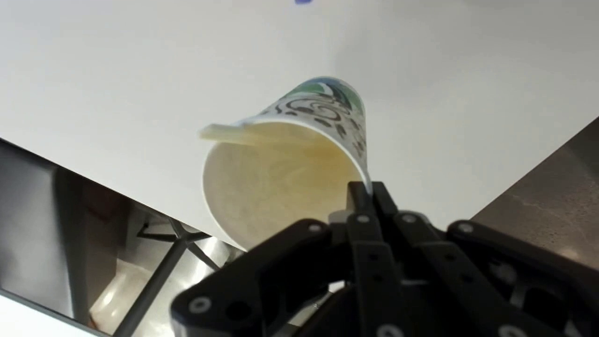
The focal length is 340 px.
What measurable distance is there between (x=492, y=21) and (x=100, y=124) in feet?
1.474

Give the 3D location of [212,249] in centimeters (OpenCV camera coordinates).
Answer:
(-46.0, 41.5, 178.8)

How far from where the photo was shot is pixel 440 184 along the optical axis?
37.7cm

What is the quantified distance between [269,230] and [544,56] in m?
0.260

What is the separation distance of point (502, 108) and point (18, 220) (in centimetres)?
148.7

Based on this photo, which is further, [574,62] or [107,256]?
[107,256]

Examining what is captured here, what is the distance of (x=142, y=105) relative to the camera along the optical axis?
40.8cm

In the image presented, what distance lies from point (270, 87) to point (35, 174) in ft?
3.372

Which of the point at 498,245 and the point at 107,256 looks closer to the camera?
the point at 498,245

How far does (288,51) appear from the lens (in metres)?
0.324

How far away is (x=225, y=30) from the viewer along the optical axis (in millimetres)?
326

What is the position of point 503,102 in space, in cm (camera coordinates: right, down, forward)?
(18.1, -6.0, 30.7)

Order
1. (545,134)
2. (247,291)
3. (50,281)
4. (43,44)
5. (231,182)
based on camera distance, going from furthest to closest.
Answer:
(50,281), (43,44), (545,134), (231,182), (247,291)

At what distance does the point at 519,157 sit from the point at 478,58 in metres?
0.114

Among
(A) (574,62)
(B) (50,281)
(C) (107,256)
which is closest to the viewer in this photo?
(A) (574,62)

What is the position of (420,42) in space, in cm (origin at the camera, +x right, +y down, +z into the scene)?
(10.2, -10.9, 29.2)

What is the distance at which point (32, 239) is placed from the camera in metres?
1.255

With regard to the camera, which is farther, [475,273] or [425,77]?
[425,77]

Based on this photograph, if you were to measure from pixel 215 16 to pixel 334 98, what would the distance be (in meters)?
0.182

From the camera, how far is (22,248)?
1307 millimetres

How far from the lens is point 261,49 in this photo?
1.079 feet

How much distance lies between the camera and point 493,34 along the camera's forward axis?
0.276 m

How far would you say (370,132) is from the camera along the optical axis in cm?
35.8
